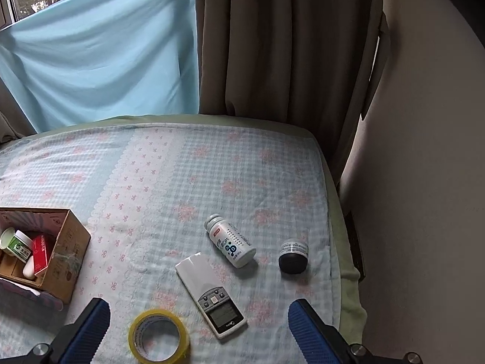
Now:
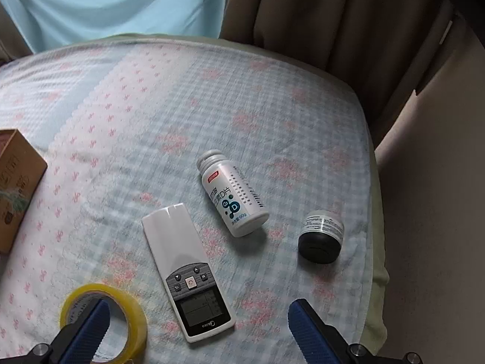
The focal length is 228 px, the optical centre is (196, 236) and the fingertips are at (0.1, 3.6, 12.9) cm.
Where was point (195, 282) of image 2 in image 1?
[217, 299]
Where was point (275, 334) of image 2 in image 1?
[276, 324]
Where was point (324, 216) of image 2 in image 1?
[292, 242]
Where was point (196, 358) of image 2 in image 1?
[226, 350]
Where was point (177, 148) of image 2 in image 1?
[188, 216]
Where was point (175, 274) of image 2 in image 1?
[203, 296]
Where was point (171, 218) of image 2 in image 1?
[193, 263]
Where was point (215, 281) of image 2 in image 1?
[229, 296]
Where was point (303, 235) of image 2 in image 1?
[280, 257]
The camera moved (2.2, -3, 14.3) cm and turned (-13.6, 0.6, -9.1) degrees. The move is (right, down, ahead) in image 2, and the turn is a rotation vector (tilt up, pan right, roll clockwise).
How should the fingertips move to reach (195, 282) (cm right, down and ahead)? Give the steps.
Match in image 1: (217, 299)
Lens distortion: small
Corrected for the turn = (217, 299) rotated by (13.6, -0.6, 9.1) degrees = (208, 246)
Disparity in y = 246 - 282 = -36 px
Pixels from centre = 246 - 236 = 10 px
Depth = (focal length · move down - pixels from centre · move ahead) / disparity = (228 · (-3) - 10 · 14.3) / (-36) = (-684 - 143) / (-36) = -827 / (-36) = 23.0 cm
Right of the camera = (x - centre x) · depth / focal length = (195 - 196) · 23.0 / 228 = -0.1 cm
Down from the camera = (y - centre y) · depth / focal length = (282 - 236) · 23.0 / 228 = 4.6 cm
From the fingertips = (right, down, depth) - fingertips = (-0.1, 4.6, 23.0) - (0.1, 3.6, 12.9) = (-0.2, 1.0, 10.1) cm
If I closed now, would that point be between the fingertips? no
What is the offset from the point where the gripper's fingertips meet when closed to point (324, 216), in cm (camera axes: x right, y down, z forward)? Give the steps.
Match in image 1: (292, 242)
Lens distortion: too large to triangulate
Depth ≈ 23.4 cm
Right of the camera ≈ 14.9 cm
Down from the camera ≈ -2.4 cm
From the fingertips = (right, down, depth) - fingertips = (14.9, -2.4, 23.4) - (0.1, 3.6, 12.9) = (14.8, -6.0, 10.5) cm
If I closed now, would that point be between the fingertips? no
